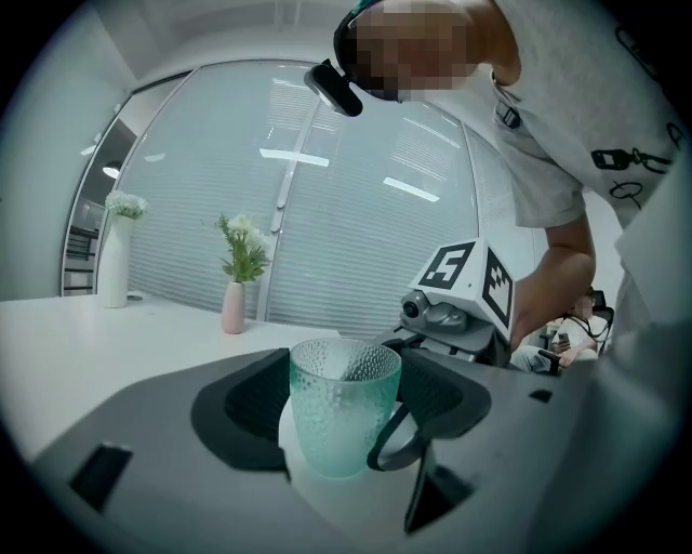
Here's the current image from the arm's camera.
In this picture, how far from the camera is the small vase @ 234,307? About 34.8 centimeters
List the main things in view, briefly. Cup, gripper jaws, two vases of flowers, table, people, blinds
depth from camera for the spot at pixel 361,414 About 6.9 centimeters
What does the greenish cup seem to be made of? It seems to be made of textured, translucent glass or plastic.
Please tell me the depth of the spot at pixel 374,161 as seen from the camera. About 67.3 centimeters
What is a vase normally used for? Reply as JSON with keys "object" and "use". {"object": "vase", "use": "holding flowers"}
